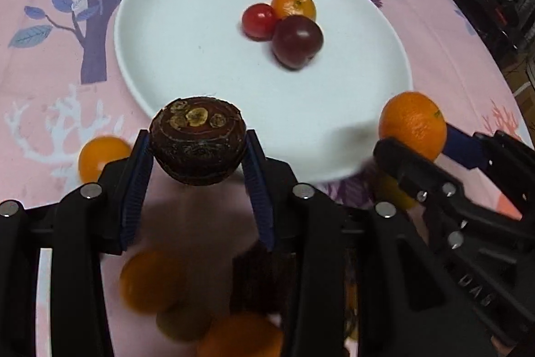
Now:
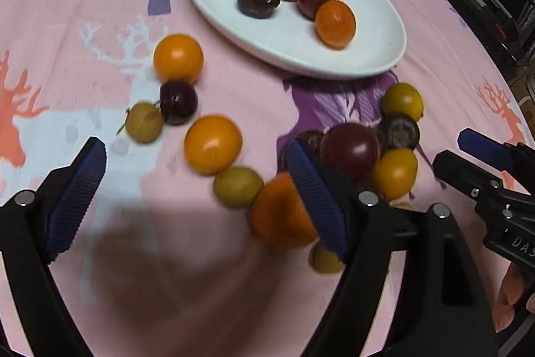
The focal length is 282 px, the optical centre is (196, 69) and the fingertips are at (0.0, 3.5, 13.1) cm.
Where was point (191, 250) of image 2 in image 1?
out of view
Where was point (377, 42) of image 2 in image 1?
[375, 90]
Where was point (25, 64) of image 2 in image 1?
out of view
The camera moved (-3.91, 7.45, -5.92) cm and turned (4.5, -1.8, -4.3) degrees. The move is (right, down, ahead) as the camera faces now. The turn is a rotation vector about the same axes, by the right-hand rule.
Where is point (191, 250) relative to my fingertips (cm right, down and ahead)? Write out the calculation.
Match in image 1: out of view, so can't triangulate
Depth by eye ≈ 13.6 cm
Right of the camera ≈ -0.3 cm
Down from the camera ≈ 10.3 cm
Offset = (right, down, depth) - fingertips = (-0.3, 10.3, 13.6) - (0.0, 3.5, 13.1) = (-0.3, 6.8, 0.5) cm
Would closing now pinch that exact spot? no
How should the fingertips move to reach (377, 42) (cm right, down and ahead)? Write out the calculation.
Match in image 1: (375, 90)
Lens distortion: too large to triangulate
Depth by eye ≈ 26.4 cm
Right of the camera ≈ 20.1 cm
Down from the camera ≈ -2.9 cm
Offset = (right, down, depth) - fingertips = (20.1, -2.9, 26.4) - (0.0, 3.5, 13.1) = (20.1, -6.4, 13.3) cm
Would closing now pinch that exact spot? no
